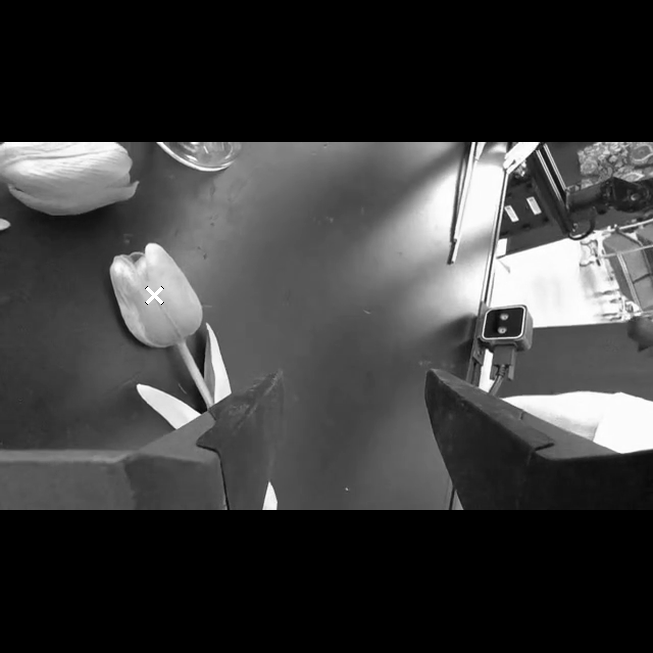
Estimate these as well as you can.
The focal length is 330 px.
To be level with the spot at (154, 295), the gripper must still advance 5.5cm.
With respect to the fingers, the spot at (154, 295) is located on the left.
